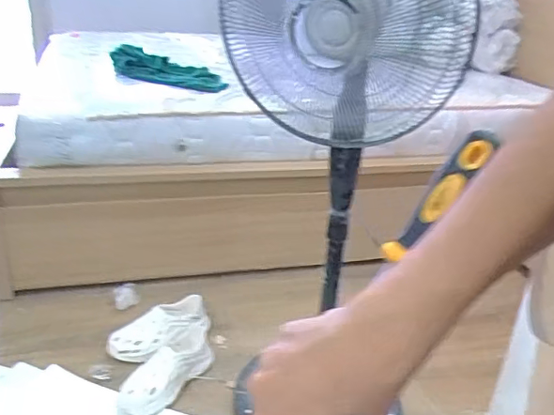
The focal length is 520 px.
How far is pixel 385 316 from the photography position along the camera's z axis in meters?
0.280

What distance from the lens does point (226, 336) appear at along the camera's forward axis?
140.1 centimetres

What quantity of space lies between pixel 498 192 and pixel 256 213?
1.339 m

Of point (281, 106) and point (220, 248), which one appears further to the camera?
point (220, 248)

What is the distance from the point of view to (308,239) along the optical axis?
170.6 cm

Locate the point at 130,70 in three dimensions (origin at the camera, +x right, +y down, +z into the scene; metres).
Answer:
(-0.476, -0.443, 1.701)

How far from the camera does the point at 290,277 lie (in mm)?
1685

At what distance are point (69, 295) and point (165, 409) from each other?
1.711ft

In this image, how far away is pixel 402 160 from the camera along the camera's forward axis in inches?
71.01

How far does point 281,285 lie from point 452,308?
4.554 ft

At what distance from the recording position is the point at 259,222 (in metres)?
1.643

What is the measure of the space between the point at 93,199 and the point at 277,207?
1.773 feet

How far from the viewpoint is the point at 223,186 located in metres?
1.563

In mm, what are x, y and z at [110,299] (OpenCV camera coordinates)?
(-485, 269, 1526)

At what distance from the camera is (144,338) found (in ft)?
4.306

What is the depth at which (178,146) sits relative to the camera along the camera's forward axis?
4.941 feet

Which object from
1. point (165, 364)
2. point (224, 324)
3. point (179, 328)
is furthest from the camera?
point (224, 324)

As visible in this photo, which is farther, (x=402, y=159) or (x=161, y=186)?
(x=402, y=159)

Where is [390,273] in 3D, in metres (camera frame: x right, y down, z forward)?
(0.066, 0.039, 0.306)

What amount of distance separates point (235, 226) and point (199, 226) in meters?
0.110

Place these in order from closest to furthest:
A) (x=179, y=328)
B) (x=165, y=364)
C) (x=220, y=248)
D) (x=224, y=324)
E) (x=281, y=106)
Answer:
(x=281, y=106)
(x=165, y=364)
(x=179, y=328)
(x=224, y=324)
(x=220, y=248)

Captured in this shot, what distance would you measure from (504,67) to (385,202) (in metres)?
1.019

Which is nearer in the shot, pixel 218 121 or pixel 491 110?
pixel 218 121
